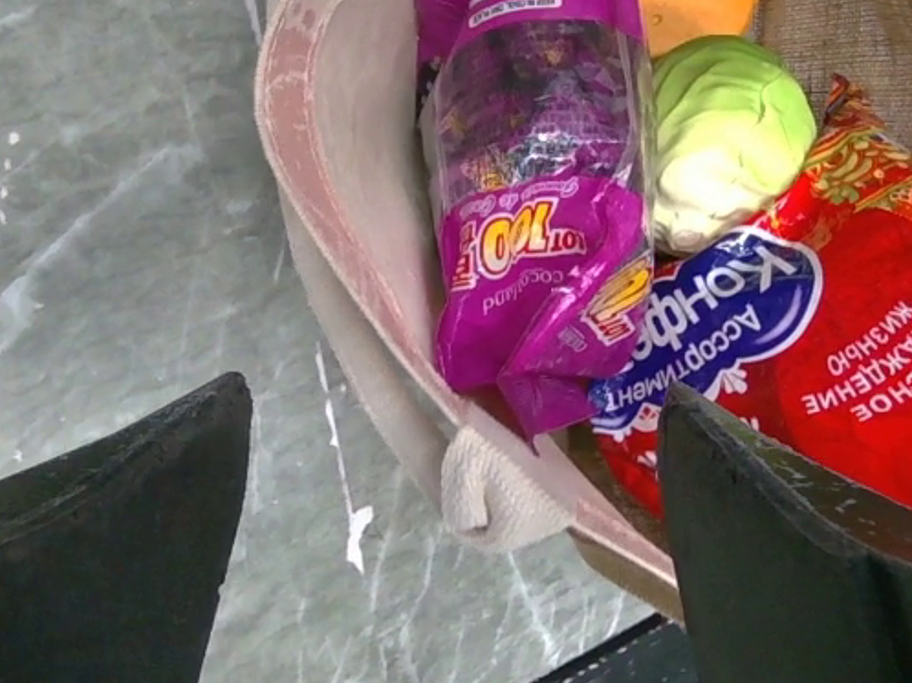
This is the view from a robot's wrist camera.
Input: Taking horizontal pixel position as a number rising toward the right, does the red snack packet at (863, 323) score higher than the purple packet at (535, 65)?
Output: Yes
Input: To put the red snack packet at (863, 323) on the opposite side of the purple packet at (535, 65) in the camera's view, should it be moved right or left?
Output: Left
